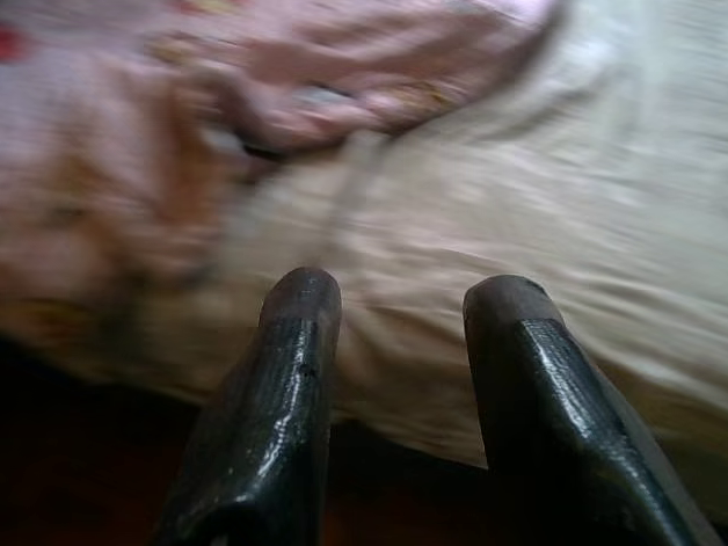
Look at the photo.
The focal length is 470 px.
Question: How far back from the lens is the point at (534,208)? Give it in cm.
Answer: 49.7 cm

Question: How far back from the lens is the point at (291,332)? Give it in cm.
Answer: 7.0 cm

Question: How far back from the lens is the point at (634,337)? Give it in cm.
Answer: 40.1 cm

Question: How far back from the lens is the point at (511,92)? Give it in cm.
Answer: 63.1 cm

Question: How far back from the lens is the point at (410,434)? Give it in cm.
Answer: 50.6 cm

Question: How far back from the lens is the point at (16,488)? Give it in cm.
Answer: 81.7 cm

